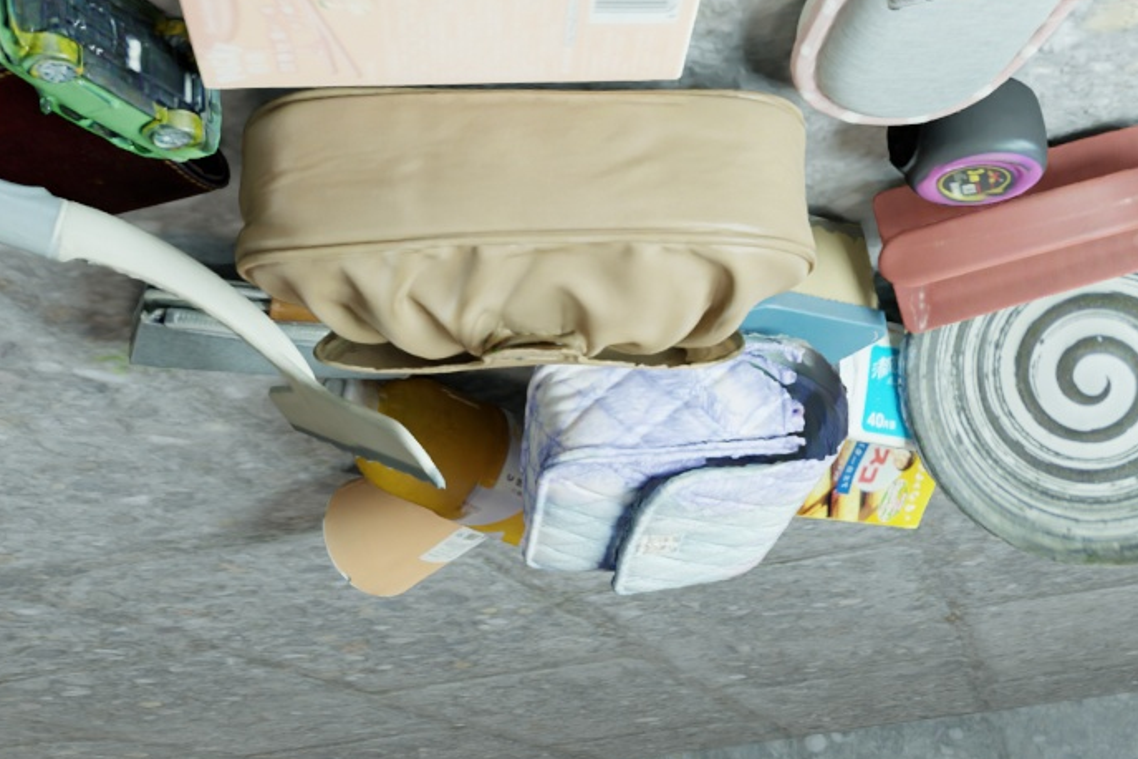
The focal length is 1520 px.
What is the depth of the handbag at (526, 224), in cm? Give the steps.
Edges: (240, 231), (812, 231)
True size ≈ 21.2 cm
Apparent size = 812 − 240 = 572 px
Depth = focal length × true size / apparent size = 1520 × 21.2 / 572 = 56.3 cm
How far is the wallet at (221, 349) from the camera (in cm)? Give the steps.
Edges: (130, 354), (394, 375)
True size ≈ 12.0 cm
Apparent size = √((394 − 130)² + (375 − 354)²) = 265 px
Depth = focal length × true size / apparent size = 1520 × 12.0 / 265 = 68.8 cm
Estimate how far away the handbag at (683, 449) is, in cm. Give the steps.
Edges: (522, 435), (845, 435)
True size ≈ 15.0 cm
Apparent size = 845 − 522 = 323 px
Depth = focal length × true size / apparent size = 1520 × 15.0 / 323 = 70.6 cm
